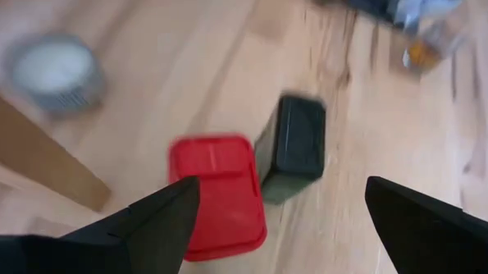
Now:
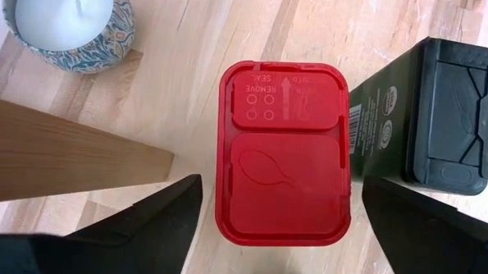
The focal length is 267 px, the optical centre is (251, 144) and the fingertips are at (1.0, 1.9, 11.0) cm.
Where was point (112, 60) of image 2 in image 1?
[83, 104]
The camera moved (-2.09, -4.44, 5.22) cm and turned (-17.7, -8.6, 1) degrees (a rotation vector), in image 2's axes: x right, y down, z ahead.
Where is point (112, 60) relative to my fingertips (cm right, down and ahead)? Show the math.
In image 1: (83, 104)
Lens distortion: small
Corrected for the turn = (83, 104) rotated by (17.7, 8.6, -1) degrees = (121, 23)
Parallax in y = 23 − 60 = -37 px
Pixels from centre = 23 − 144 = -121 px
Depth = (focal length × move down − pixels from centre × move ahead) ÷ parallax = (267 × (-4.44) − (-121) × 5.22) ÷ (-37) = (-1185.48 − (-631.62)) ÷ (-37) = -553.86 ÷ (-37) = 15.0 cm
Right of the camera = (x − centre x) × depth ÷ focal length = (112 − 251) × 15.0 ÷ 267 = -7.8 cm
Down from the camera = (y − centre y) × depth ÷ focal length = (60 − 144) × 15.0 ÷ 267 = -4.7 cm
Offset = (right, down, depth) − fingertips = (-7.8, -4.7, 15.0) − (1.0, 1.9, 11.0) = (-8.8, -6.6, 4.0) cm
Between the fingers? no
